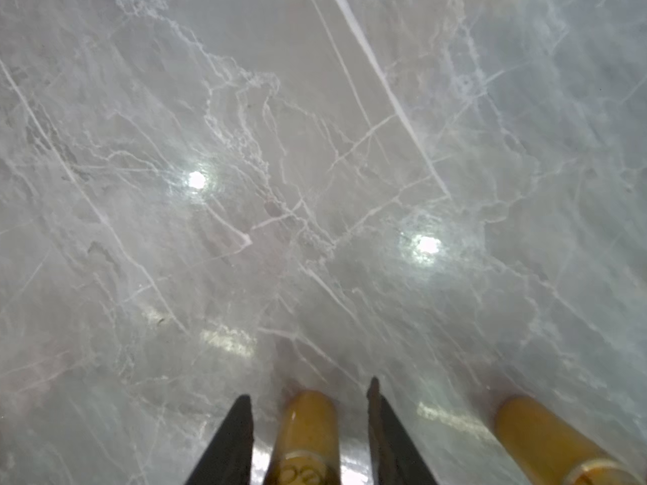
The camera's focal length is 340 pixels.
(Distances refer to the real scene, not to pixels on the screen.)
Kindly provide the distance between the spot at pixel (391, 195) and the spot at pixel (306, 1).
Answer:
7.1 cm
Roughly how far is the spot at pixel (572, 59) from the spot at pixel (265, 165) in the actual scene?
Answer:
10.9 cm
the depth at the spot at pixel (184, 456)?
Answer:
11.8 cm
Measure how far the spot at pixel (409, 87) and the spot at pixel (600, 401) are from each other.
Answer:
11.4 cm
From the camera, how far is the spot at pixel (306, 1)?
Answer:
11.5 cm
